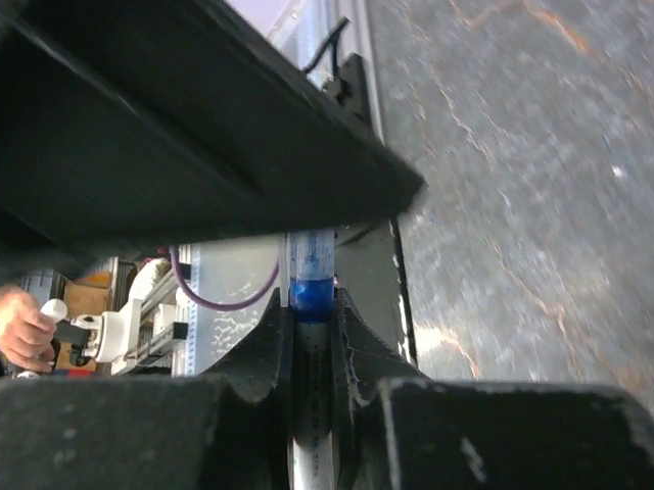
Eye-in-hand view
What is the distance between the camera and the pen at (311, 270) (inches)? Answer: About 4.4 in
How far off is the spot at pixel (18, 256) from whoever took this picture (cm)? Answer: About 8.1 cm
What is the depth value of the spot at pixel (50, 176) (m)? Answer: About 0.082 m
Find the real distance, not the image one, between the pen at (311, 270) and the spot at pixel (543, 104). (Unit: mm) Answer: About 235 mm
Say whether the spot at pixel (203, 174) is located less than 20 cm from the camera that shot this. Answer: Yep
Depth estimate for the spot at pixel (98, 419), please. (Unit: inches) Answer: About 1.3 in
